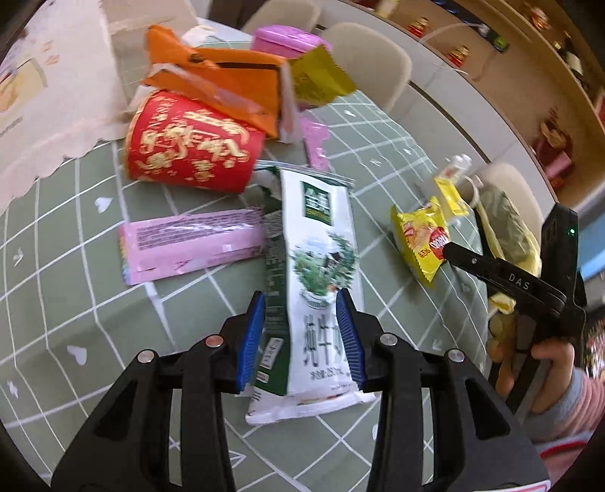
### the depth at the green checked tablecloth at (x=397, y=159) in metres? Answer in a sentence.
The depth of the green checked tablecloth at (x=397, y=159) is 0.286 m.

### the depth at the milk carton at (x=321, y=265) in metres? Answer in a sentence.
The depth of the milk carton at (x=321, y=265) is 0.131 m.

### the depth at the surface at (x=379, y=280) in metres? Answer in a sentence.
The depth of the surface at (x=379, y=280) is 0.183 m.

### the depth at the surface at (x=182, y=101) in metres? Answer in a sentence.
The depth of the surface at (x=182, y=101) is 0.112 m.

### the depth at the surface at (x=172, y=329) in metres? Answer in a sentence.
The depth of the surface at (x=172, y=329) is 0.112 m.

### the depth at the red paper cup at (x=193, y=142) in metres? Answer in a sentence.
The depth of the red paper cup at (x=193, y=142) is 0.115 m.

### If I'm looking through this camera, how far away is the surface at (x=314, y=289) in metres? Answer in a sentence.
From where the picture was taken, the surface at (x=314, y=289) is about 0.123 m away.

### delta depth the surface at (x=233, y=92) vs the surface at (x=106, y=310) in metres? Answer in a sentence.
Relative to the surface at (x=106, y=310), the surface at (x=233, y=92) is further back by 0.029 m.

